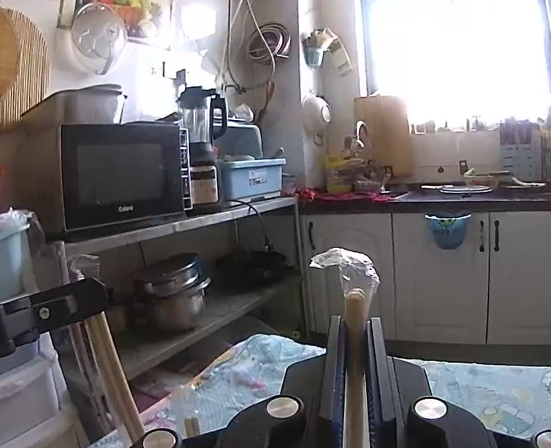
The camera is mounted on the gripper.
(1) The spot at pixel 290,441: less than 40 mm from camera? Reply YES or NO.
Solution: NO
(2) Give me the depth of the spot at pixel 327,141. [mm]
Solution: 2270 mm
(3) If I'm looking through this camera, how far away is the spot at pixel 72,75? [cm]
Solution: 119.7 cm
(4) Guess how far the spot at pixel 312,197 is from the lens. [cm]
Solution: 177.7 cm
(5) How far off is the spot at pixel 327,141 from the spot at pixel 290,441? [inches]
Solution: 89.7 in
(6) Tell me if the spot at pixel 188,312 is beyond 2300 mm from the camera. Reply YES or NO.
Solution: NO
